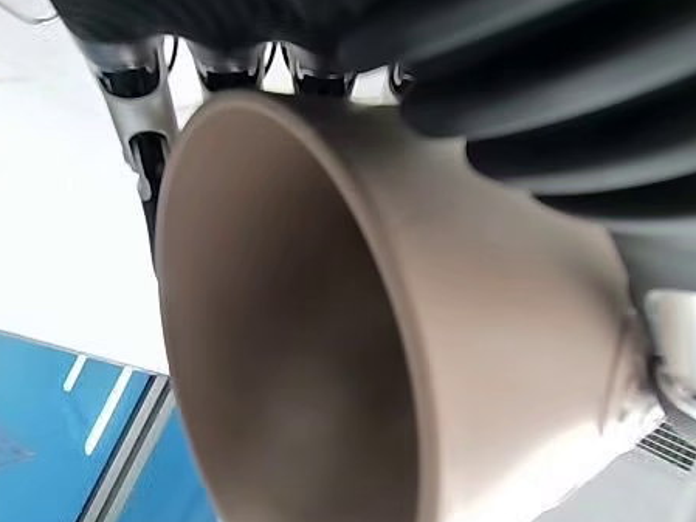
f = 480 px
How far into the scene is the surface at (473, 434), counting from the camera?
a) 69 mm
b) 39 mm
=> a
Distance of the surface at (408, 211) from the lens?
a) 43 mm
b) 72 mm
c) 122 mm
d) 205 mm
=> b
What is the depth value of the surface at (526, 217)?
a) 30 mm
b) 51 mm
c) 141 mm
d) 85 mm
=> d
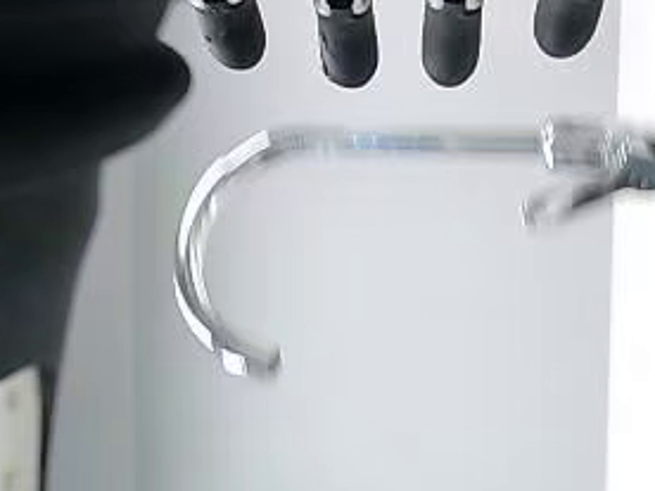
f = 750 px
How far into the scene is the surface at (561, 145), counting from the camera?
a) 572 mm
b) 311 mm
c) 1053 mm
=> a
Distance of the surface at (466, 20) from the lens?
a) 98 mm
b) 169 mm
=> b
What is the depth value of the surface at (55, 257)?
a) 93 mm
b) 64 mm
c) 30 mm
d) 44 mm
=> b
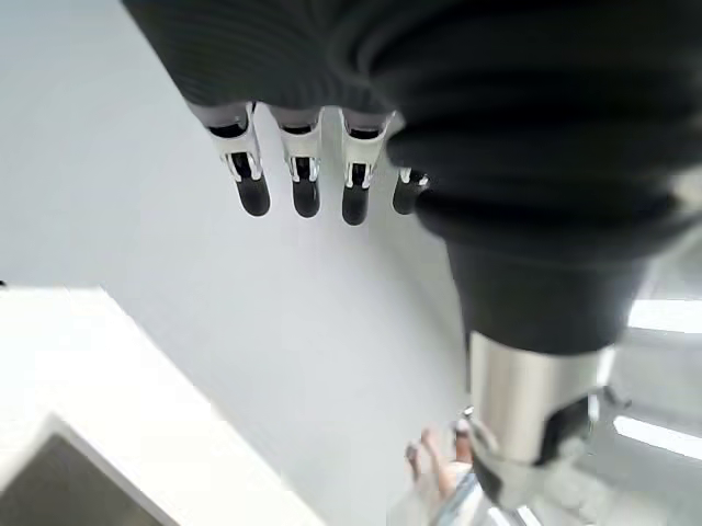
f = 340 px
How far into the scene is the surface at (101, 419), counting from the camera?
a) 427 mm
b) 856 mm
=> a
Distance of the surface at (178, 67) from the lens?
a) 74 mm
b) 42 mm
c) 132 mm
d) 23 mm
=> a
What is the depth value of the surface at (485, 435)?
a) 52 mm
b) 90 mm
=> b
